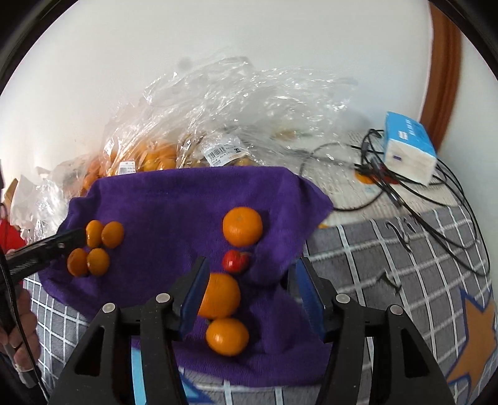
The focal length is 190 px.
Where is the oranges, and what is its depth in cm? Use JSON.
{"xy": [242, 226], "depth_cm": 17.6}
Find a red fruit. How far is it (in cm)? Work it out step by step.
Location: (235, 261)
Endpoints: (222, 260), (248, 264)
Size in the image = √((248 − 222)² + (264 − 260)²) = 26 px
Actual size ≈ 2.3 cm
Depth = focal length × actual size / size in the image = 190 × 2.3 / 26 = 16.8 cm
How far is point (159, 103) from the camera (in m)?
0.26
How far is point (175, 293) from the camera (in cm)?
7.6
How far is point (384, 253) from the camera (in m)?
0.16
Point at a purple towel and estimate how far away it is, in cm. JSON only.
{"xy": [174, 202], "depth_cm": 23.8}
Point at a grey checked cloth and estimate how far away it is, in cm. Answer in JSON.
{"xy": [404, 265], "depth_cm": 15.0}
